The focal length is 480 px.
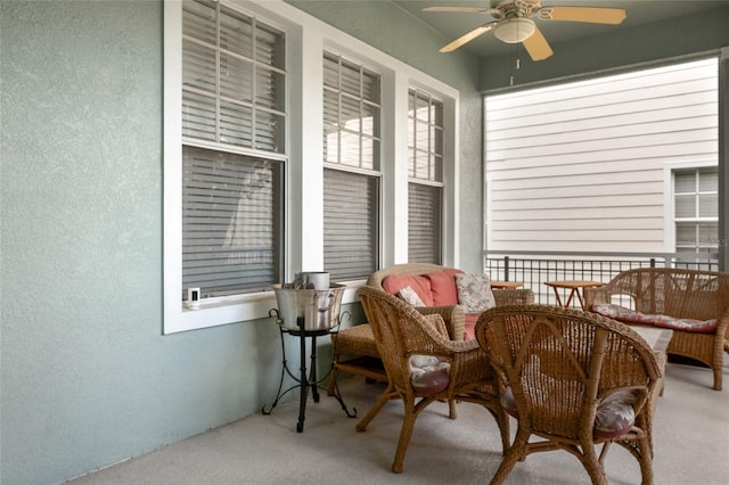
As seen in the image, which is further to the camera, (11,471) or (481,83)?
(481,83)

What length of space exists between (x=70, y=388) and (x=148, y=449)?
56 centimetres

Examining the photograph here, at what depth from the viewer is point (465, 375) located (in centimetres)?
237

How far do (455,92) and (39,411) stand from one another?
4.65 metres

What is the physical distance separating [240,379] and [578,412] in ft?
6.48

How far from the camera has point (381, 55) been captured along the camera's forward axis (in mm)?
4160

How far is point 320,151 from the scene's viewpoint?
141 inches

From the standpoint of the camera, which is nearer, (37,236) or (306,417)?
(37,236)

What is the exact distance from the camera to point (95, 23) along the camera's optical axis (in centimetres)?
229

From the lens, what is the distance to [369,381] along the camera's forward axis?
3.77 metres

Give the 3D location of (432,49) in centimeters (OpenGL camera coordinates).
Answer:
(69, 197, -489)

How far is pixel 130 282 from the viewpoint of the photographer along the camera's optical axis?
7.97 feet

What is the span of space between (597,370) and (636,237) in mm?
5054

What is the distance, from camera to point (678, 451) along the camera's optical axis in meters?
2.51

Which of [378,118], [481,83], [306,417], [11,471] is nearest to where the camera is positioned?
[11,471]

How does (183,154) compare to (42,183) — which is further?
(183,154)

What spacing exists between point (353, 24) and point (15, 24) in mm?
2464

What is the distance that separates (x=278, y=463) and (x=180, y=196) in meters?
1.51

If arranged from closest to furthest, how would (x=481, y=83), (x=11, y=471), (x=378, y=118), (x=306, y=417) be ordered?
1. (x=11, y=471)
2. (x=306, y=417)
3. (x=378, y=118)
4. (x=481, y=83)

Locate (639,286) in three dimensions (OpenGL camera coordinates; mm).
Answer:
(2550, -407, -4457)

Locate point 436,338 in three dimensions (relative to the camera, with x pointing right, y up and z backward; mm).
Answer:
(344, -458, -2289)

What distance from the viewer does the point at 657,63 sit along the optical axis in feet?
15.6

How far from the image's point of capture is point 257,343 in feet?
10.2
